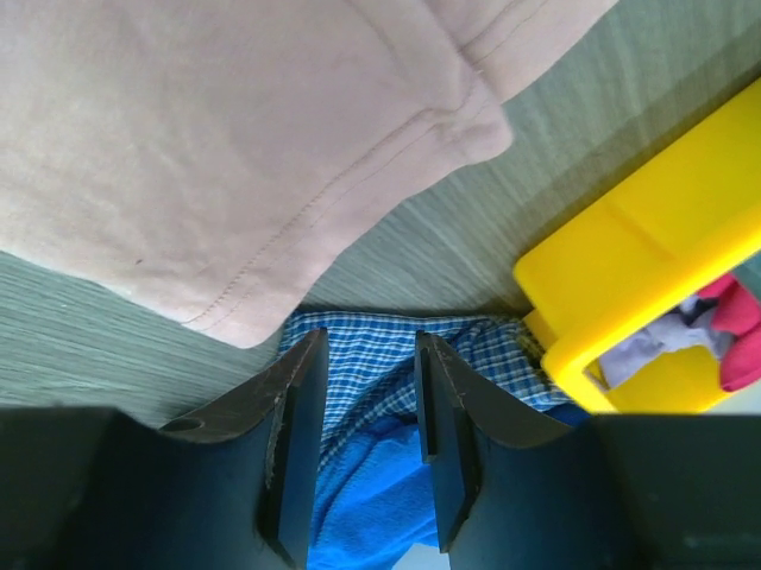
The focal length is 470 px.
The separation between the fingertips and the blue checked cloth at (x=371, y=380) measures 8.2 cm.
